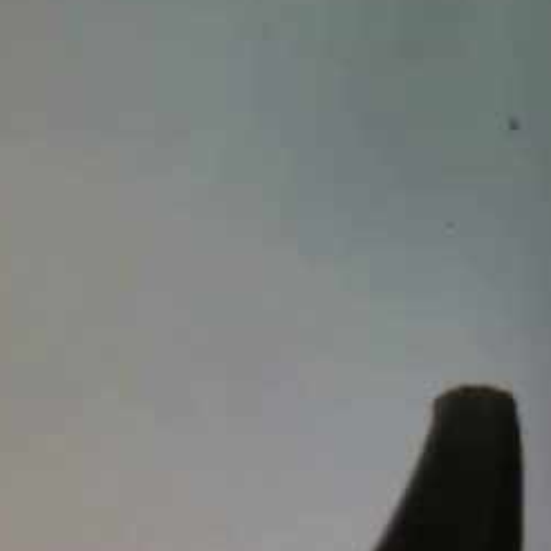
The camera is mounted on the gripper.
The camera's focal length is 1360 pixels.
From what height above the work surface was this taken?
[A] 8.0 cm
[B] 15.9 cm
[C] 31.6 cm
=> [C] 31.6 cm
